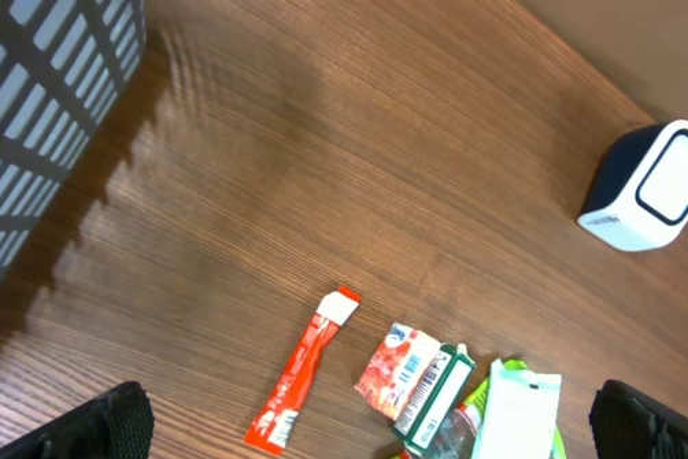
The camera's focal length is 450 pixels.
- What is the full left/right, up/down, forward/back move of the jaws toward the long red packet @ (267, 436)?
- Should be 3.5 inches left, 9.3 inches down and 7.7 inches forward.
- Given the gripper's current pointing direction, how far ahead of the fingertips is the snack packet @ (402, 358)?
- The snack packet @ (402, 358): 8.7 inches.
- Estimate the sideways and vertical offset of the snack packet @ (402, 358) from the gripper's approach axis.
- In the gripper's frame, pointing the fingers straight at the snack packet @ (402, 358) calls for a shift of 0.9 inches right and 6.8 inches down.
